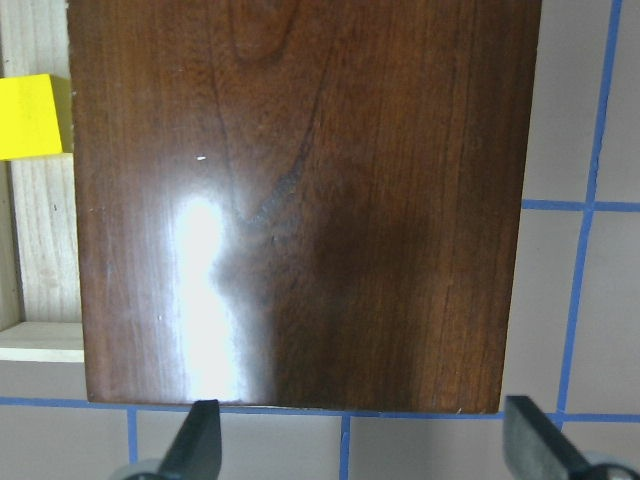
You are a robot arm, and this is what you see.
Can you tell how far the spot at pixel (549, 171) is from the camera? A rough figure will do. 19 in
What's nearer the camera in this picture, the spot at pixel (385, 270) or the spot at pixel (608, 443)? the spot at pixel (385, 270)
Range to the spot at pixel (6, 171)? A rough figure will do. 14 in
What's the camera's distance to the spot at pixel (34, 365)? A rough figure will do. 20 in
Q: distance between the spot at pixel (608, 443) and the spot at pixel (34, 365)? A rough figure will do. 26 in
